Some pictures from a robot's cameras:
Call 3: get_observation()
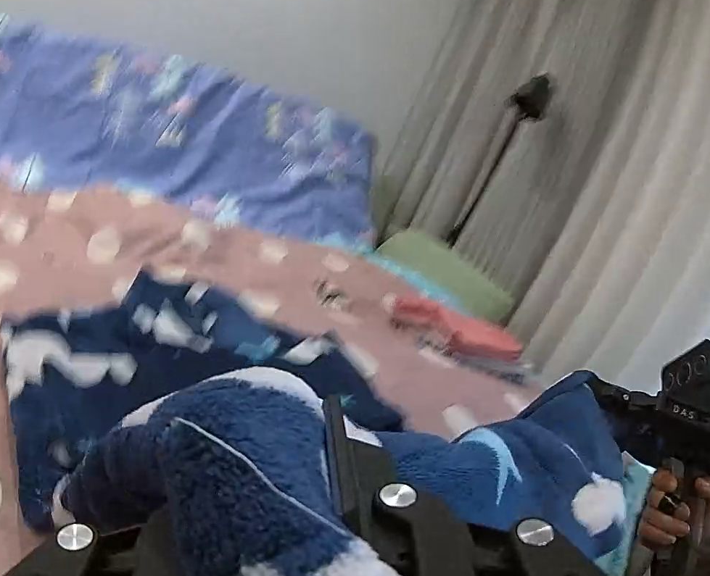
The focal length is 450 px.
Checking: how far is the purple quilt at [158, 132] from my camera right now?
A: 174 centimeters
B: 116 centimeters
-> B
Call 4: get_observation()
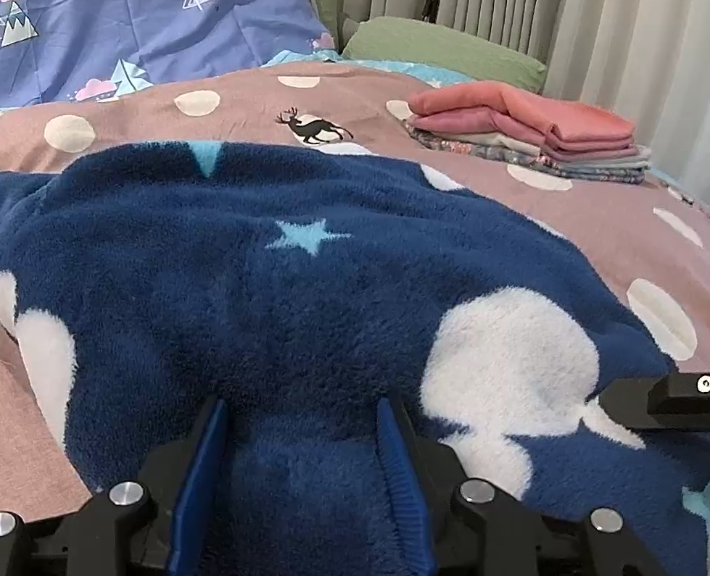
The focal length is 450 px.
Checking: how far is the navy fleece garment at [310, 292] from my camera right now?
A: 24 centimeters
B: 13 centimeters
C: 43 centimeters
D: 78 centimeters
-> B
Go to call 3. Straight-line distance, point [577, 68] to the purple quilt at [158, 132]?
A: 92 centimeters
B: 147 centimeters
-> B
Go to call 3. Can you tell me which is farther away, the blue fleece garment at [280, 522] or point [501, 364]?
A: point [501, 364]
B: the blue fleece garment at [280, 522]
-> A
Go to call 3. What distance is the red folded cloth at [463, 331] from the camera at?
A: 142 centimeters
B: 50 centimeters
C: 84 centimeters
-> C
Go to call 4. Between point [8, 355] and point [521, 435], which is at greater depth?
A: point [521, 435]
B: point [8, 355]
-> B
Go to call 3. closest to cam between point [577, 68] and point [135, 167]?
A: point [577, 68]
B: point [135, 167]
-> B
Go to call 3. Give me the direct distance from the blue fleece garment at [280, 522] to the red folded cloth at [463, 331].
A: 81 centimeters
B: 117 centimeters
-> A
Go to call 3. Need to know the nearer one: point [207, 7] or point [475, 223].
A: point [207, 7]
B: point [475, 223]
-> A
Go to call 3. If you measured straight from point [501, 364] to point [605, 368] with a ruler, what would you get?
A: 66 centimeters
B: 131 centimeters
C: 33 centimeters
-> A
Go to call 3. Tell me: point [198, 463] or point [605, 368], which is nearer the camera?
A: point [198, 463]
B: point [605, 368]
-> A
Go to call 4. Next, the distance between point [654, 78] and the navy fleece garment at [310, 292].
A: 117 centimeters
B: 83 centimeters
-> A
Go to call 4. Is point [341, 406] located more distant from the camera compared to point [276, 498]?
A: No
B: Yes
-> B
